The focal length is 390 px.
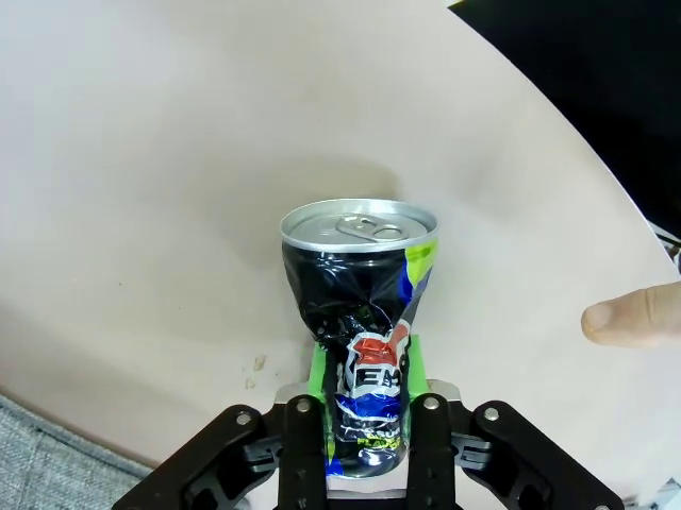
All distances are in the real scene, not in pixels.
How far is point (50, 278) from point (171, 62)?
0.349 ft

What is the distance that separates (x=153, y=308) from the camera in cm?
15.0

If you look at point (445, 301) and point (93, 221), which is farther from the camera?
point (445, 301)

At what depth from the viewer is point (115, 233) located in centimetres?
13.4

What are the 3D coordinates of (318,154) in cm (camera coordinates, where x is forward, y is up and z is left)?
(13.6, 3.9, 0.9)

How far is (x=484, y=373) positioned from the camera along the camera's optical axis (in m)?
0.199

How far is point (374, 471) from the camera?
12.8cm

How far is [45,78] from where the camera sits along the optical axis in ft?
0.337

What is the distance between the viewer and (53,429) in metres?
0.162

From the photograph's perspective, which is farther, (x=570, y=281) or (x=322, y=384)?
(x=570, y=281)

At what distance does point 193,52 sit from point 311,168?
6.1cm

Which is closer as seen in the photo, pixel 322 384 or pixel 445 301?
pixel 322 384

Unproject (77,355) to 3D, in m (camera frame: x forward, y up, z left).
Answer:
(0.152, -0.046, 0.130)

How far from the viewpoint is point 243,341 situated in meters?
0.164

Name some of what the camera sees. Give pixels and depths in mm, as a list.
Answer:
- dented can [362,309]: 117 mm

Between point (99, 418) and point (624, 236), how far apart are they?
311 millimetres

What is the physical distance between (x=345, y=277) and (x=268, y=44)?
0.084m

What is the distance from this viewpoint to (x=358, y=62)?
0.409ft
